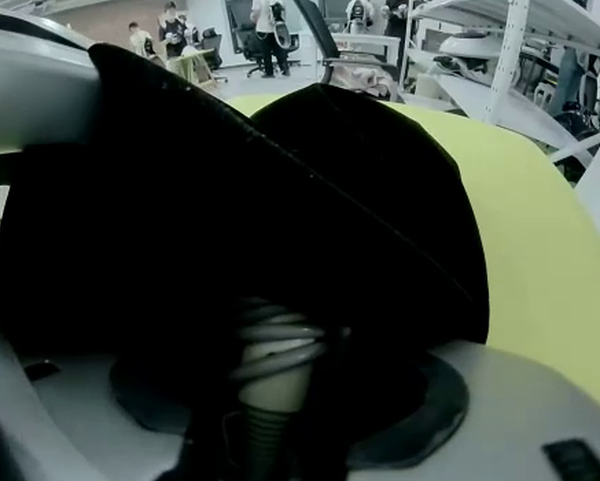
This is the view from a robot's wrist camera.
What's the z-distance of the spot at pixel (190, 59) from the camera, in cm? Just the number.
196.8

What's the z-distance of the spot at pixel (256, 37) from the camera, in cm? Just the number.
282.2

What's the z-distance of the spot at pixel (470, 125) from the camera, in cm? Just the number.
25.5

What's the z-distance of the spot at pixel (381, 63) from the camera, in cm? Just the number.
69.9

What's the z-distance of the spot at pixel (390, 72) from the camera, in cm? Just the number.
70.9

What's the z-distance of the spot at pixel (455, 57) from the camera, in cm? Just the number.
65.1

